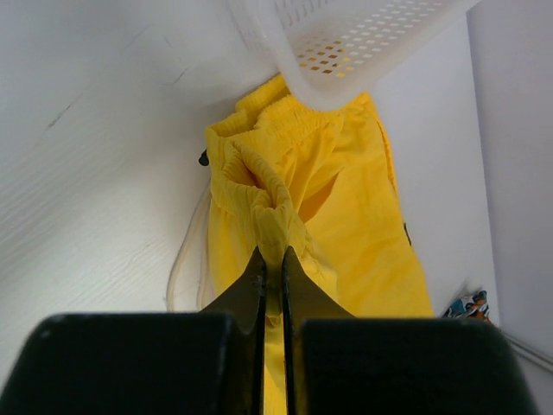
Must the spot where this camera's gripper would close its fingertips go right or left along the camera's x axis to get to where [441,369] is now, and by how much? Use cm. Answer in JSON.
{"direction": "right", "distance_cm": 1.8}

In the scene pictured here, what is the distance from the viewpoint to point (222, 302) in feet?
0.285

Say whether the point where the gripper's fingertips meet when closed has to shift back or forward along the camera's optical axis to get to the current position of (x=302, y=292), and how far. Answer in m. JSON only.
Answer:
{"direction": "back", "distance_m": 0.056}

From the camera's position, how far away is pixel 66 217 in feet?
0.901

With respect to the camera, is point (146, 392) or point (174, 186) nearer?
point (146, 392)

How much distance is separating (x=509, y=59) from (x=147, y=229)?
50.7cm

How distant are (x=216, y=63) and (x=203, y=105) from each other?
38 millimetres

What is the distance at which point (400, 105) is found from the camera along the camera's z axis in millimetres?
443

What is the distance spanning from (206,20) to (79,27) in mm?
95

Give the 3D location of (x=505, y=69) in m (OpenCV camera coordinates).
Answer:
(0.321, -0.185, 0.473)

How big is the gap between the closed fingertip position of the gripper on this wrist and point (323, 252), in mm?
265

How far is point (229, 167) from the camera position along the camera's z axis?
0.662 feet

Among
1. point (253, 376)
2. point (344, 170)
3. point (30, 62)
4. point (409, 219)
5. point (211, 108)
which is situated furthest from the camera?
point (409, 219)

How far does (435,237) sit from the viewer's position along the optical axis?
58.0cm

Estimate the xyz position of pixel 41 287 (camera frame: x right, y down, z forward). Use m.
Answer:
(-0.191, 0.069, 0.281)

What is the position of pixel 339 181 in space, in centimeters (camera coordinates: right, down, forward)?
(7.3, -2.5, 39.0)

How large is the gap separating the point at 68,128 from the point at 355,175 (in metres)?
0.289

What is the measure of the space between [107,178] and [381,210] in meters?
0.320

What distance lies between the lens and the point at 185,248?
13.18 inches

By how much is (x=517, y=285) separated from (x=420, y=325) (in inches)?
35.40

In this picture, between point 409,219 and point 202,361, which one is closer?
point 202,361

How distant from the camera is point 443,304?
0.673 metres

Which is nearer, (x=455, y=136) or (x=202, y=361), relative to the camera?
(x=202, y=361)

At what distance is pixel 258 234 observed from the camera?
13.7 centimetres

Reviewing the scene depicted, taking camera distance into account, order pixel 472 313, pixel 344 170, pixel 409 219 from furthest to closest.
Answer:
pixel 472 313, pixel 409 219, pixel 344 170

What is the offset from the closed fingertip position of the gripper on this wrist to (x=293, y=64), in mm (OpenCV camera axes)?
(14, -105, 66)

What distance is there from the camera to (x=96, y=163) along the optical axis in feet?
0.894
